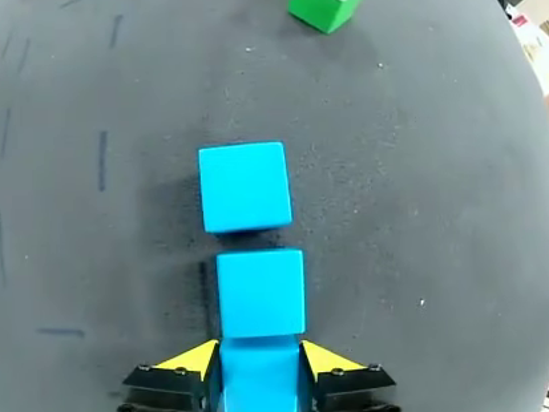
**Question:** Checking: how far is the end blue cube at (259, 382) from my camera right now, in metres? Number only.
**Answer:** 0.090

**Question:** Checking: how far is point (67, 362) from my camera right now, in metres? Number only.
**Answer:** 0.103

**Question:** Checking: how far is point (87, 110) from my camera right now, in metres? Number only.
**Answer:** 0.122

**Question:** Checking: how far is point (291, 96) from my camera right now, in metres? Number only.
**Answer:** 0.134

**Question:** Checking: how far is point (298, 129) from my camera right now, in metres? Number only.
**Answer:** 0.132

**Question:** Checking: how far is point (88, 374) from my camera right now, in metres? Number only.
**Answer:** 0.104

